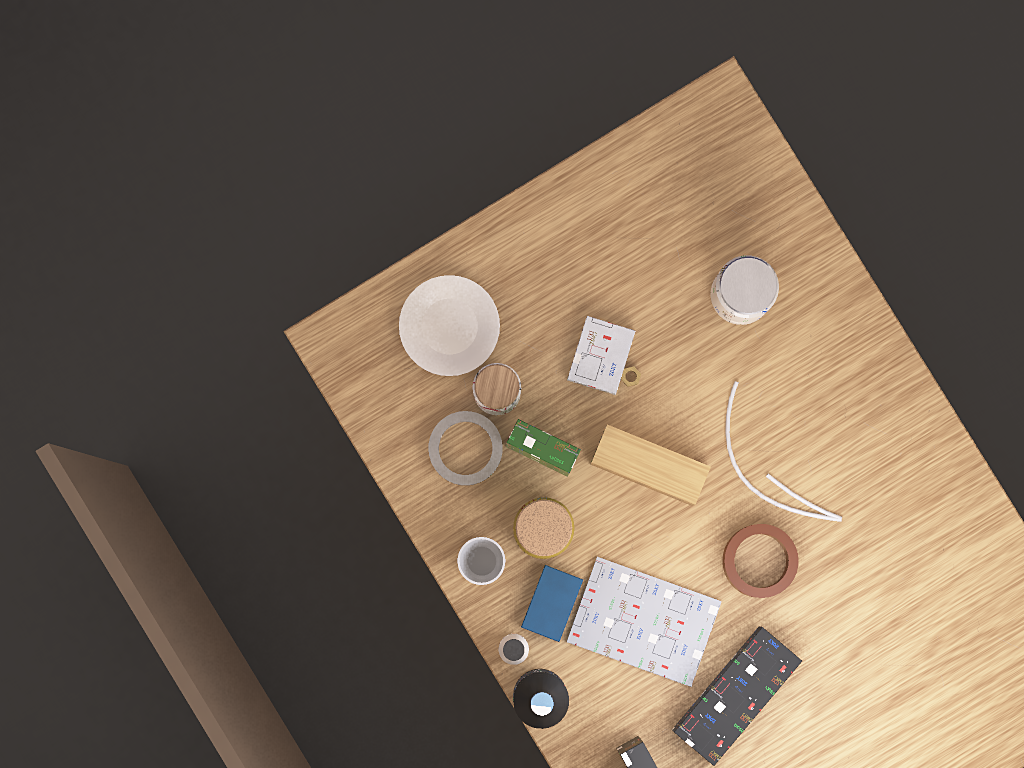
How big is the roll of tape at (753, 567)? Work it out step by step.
Real size ≈ 10.4 cm
Opposite edges: (734, 587), (786, 534)
Size in the image = √((786 - 734)² + (587 - 534)²) = 74 px
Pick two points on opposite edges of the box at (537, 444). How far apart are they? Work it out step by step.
Real size ≈ 9.4 cm
Opposite edges: (511, 432), (573, 462)
Size in the image = √((573 - 511)² + (462 - 432)²) = 69 px
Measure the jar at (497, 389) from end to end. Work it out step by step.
Real size ≈ 7.0 cm
Opposite edges: (497, 363), (497, 414)
Size in the image = 414 - 363 = 51 px
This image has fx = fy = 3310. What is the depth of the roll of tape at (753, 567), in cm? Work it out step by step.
Depth = focal length · real size / size in the image = 3310 · 10.4 / 74 = 465.2 cm
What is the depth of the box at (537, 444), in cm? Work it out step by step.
Depth = focal length · real size / size in the image = 3310 · 9.4 / 69 = 450.9 cm
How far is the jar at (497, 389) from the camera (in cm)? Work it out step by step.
Depth = focal length · real size / size in the image = 3310 · 7.0 / 51 = 454.3 cm
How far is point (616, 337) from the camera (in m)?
4.67
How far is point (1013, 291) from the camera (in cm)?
536.8
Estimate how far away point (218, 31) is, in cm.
539.1
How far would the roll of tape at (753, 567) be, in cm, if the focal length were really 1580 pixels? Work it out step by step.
Depth = focal length · real size / size in the image = 1580 · 10.4 / 74 = 222.1 cm
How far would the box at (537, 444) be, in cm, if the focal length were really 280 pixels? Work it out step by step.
Depth = focal length · real size / size in the image = 280 · 9.4 / 69 = 38.1 cm
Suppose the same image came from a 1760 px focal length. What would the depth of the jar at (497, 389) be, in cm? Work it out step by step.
Depth = focal length · real size / size in the image = 1760 · 7.0 / 51 = 241.6 cm
